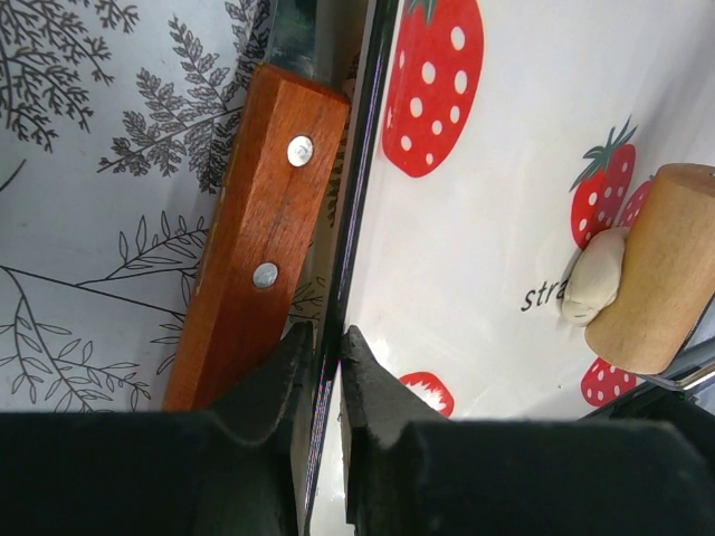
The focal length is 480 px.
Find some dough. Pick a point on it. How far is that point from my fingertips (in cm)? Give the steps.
Where the fingertips would meet: at (323, 333), depth ≈ 14.9 cm
Dough: at (596, 277), depth ≈ 22.4 cm
Ahead = object depth - fingertip depth = 22.4 - 14.9 = 7.5 cm
Right of the fingertips ≈ 12.7 cm
Down from the fingertips ≈ -1.7 cm
Total distance = √(ahead² + right² + down²) = √(7.5² + 12.7² + (-1.7)²) = 14.8 cm
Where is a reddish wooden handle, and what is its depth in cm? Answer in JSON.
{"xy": [257, 235], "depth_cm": 11.1}
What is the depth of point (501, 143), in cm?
16.5
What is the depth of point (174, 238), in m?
0.11
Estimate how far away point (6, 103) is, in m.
0.09
